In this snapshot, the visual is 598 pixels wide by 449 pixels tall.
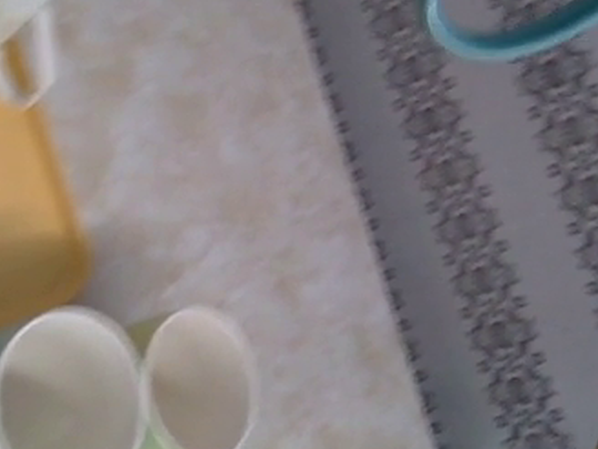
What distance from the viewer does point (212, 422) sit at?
0.404m

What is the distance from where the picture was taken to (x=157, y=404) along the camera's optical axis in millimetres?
428

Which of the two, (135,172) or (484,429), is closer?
(135,172)

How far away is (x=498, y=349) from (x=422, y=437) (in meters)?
0.126

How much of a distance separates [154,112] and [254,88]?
141 mm

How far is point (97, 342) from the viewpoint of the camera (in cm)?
34.4

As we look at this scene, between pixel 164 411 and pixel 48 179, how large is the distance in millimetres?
164

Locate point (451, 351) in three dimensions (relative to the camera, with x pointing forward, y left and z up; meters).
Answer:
(0.813, -0.165, -0.138)

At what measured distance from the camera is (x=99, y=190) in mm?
490

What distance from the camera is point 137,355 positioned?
14.24 inches

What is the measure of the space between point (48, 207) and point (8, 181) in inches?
1.23

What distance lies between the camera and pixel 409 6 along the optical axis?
0.786 meters

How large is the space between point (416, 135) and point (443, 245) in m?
0.123

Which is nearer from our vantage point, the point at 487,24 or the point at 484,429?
the point at 487,24

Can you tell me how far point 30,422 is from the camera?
14.67 inches

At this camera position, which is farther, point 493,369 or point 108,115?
point 493,369

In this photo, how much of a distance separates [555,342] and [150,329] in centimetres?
50.9

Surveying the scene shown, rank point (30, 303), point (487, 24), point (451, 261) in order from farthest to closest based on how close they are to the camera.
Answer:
point (451, 261) → point (487, 24) → point (30, 303)

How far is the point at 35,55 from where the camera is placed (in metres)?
0.395

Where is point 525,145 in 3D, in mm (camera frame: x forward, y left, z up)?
(739, -226, 80)

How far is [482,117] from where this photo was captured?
2.490ft

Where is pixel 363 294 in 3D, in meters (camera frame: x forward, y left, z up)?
(0.724, -0.062, -0.069)

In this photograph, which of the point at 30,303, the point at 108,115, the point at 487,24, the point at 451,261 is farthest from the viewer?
the point at 451,261
